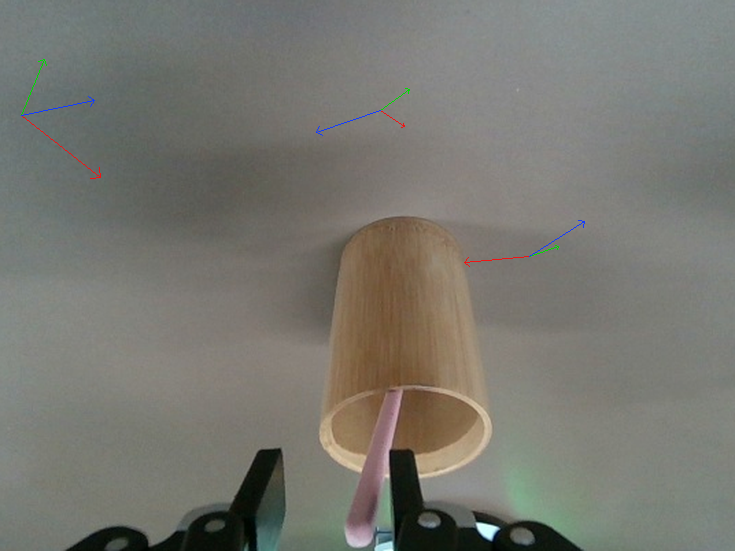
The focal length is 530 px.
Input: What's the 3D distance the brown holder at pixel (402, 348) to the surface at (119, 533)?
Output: 164 mm
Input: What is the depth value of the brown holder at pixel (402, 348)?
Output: 258 mm
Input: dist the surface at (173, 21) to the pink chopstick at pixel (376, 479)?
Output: 224 mm
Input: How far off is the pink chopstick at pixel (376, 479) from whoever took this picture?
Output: 172 mm
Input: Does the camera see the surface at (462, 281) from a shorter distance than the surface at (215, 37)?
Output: nope
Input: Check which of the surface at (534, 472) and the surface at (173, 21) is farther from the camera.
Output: the surface at (534, 472)
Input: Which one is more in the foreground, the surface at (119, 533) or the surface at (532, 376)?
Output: the surface at (119, 533)
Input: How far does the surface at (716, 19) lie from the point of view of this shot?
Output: 242 mm
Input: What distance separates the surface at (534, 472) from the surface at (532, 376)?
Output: 148 mm
